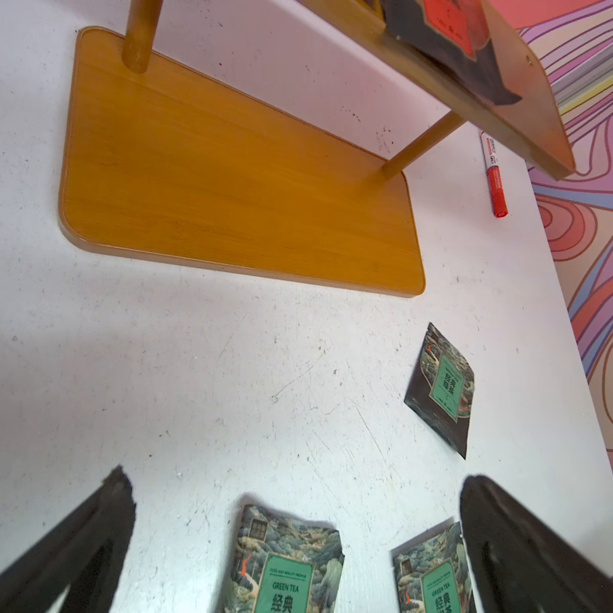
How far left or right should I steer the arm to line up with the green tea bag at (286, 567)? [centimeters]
0.6 cm to the left
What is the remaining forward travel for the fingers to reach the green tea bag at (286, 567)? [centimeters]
around 4.4 cm
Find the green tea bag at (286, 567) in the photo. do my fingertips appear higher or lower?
higher
